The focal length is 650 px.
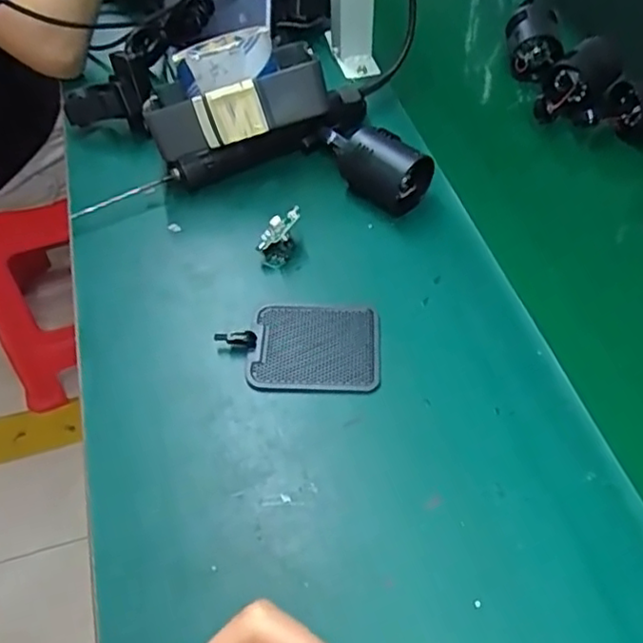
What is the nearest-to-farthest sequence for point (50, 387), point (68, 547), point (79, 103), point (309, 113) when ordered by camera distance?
point (309, 113)
point (79, 103)
point (68, 547)
point (50, 387)

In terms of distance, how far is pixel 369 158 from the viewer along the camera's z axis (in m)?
0.558

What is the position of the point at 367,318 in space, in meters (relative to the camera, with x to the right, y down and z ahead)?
(0.036, -0.003, 0.507)

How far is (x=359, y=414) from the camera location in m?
0.463

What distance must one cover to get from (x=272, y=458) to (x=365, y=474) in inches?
2.55

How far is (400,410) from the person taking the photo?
18.26 inches

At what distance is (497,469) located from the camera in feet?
1.418

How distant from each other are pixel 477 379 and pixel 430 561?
0.143 meters

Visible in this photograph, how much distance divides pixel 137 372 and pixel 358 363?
0.546 ft

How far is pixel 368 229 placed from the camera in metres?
0.572

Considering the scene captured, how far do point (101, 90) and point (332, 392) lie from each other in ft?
1.278

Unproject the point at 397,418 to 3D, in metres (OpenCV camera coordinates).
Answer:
(0.054, 0.069, 0.460)

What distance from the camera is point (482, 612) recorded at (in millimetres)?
380

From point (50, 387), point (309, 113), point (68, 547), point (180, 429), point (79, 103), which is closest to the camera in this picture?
point (180, 429)

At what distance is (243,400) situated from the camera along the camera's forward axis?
1.543 feet

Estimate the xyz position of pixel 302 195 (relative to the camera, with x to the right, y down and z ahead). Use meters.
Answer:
(-0.017, -0.118, 0.602)

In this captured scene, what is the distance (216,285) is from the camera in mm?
545

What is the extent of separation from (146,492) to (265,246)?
0.222 m

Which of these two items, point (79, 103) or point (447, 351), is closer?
point (447, 351)

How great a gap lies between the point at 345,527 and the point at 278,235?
0.838 ft

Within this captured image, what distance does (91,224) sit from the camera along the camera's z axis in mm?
579

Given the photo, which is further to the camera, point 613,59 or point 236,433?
point 613,59

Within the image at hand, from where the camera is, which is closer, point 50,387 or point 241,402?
point 241,402
